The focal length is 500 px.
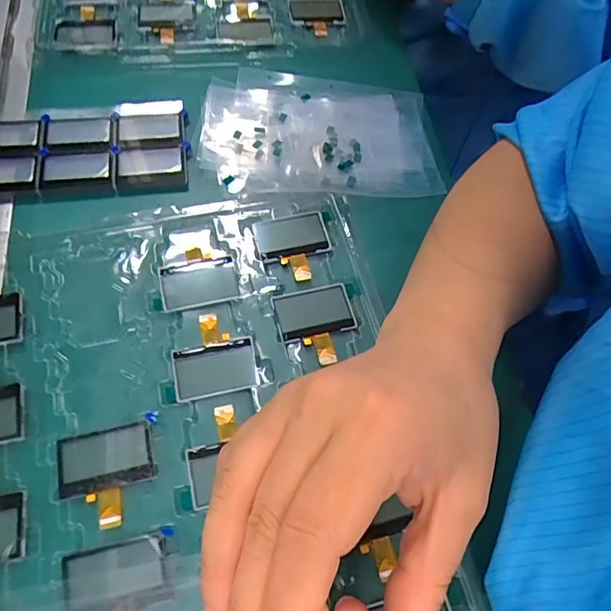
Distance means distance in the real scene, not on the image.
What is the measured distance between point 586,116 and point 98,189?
0.951ft

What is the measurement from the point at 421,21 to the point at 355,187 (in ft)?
0.694

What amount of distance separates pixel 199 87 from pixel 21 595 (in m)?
0.333

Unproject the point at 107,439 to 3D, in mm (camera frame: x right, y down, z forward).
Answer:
(-103, 70, 260)

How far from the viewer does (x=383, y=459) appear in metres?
0.140

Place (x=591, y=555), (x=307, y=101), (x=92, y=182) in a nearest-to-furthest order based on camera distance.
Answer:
(x=591, y=555)
(x=92, y=182)
(x=307, y=101)

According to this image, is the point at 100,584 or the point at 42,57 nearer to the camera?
the point at 100,584

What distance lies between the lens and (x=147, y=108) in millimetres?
360

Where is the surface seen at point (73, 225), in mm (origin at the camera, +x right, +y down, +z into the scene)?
(-148, -51, 318)

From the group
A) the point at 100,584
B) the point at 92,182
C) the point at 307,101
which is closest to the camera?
the point at 100,584

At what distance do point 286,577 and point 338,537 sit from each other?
0.055ft

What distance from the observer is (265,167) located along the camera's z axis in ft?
1.132

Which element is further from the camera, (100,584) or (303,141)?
(303,141)

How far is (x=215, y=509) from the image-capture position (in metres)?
0.160

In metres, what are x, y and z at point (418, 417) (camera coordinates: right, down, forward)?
(0.034, 0.033, 0.149)

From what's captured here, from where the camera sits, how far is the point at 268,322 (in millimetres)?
296

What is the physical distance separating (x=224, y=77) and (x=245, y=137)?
60 millimetres

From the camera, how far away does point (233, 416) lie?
271mm

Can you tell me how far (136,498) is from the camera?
9.79 inches

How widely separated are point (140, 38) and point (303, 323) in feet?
0.899

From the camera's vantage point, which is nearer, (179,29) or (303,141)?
(303,141)

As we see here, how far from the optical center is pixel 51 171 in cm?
33.1

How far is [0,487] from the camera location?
0.247 m
